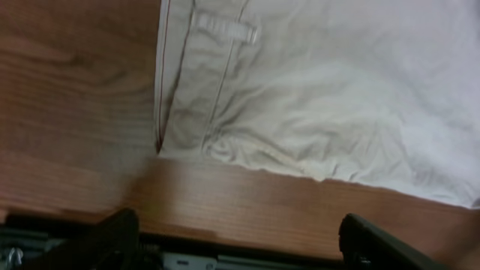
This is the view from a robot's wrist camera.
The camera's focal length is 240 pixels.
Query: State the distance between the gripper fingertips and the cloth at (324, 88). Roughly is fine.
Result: About 18 cm
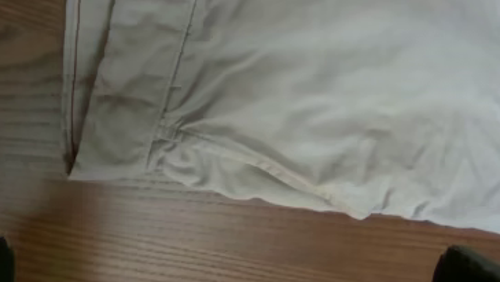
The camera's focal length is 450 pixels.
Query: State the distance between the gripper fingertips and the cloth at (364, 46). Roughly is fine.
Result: About 18 cm
